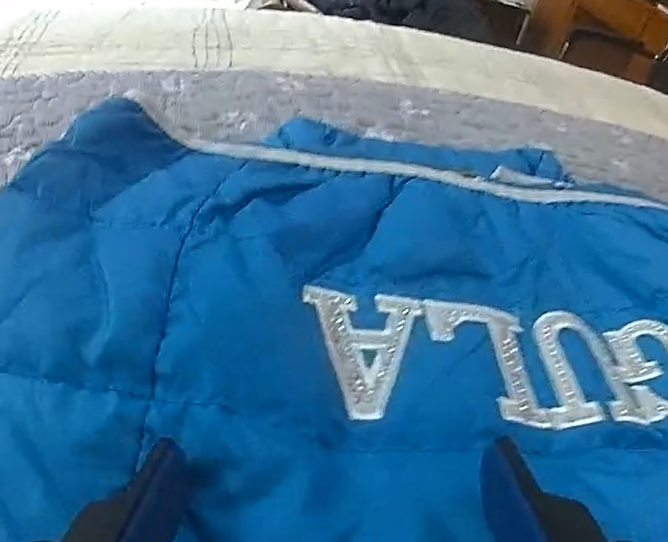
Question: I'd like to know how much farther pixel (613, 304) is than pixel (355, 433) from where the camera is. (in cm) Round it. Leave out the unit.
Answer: 6

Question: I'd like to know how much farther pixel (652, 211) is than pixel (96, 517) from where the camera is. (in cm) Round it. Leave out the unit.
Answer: 17

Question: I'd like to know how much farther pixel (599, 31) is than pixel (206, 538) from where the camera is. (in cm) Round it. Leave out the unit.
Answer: 166

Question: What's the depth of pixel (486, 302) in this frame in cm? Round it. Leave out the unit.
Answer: 19

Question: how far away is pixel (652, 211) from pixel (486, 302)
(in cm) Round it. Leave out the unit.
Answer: 14

